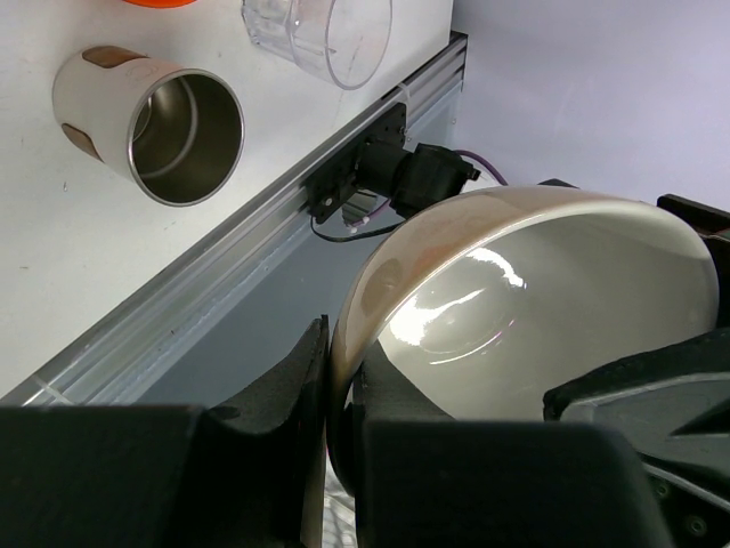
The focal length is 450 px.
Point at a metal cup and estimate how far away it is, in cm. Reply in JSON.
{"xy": [163, 122], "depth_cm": 29.4}
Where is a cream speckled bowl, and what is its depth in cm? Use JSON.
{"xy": [505, 291], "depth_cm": 17.9}
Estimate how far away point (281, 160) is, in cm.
44.8
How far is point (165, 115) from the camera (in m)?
0.292
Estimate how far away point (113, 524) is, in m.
0.029
